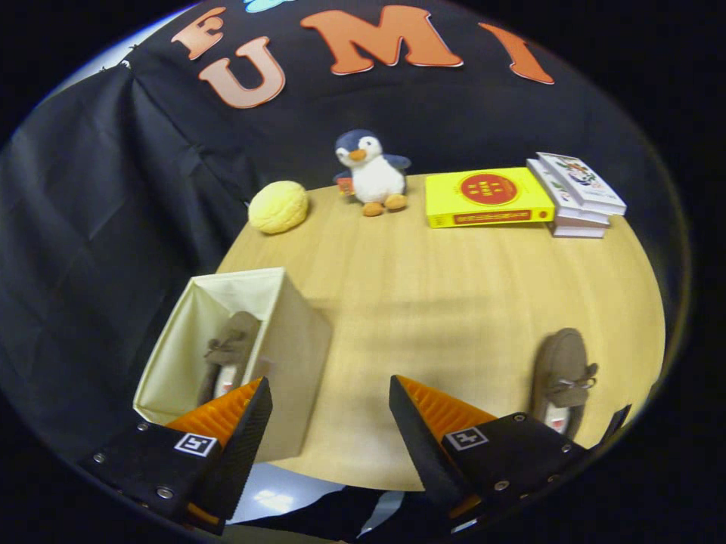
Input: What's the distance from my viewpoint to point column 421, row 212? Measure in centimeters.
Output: 53.7 centimeters
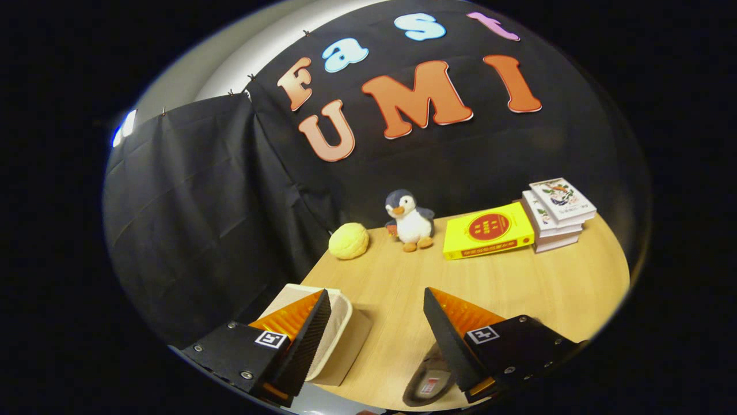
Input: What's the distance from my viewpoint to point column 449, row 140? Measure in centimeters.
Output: 63.2 centimeters
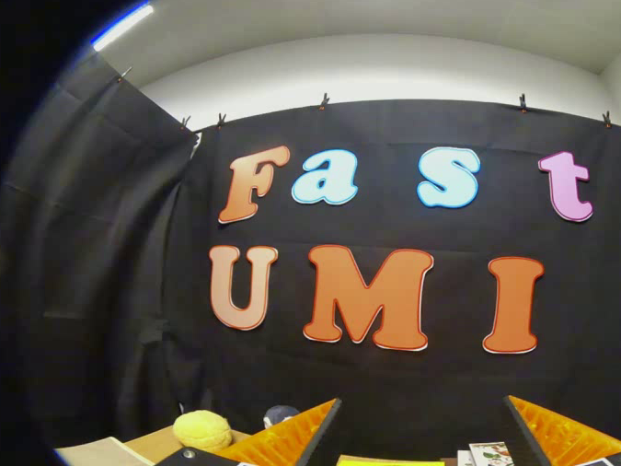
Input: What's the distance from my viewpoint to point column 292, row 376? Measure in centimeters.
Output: 85.6 centimeters
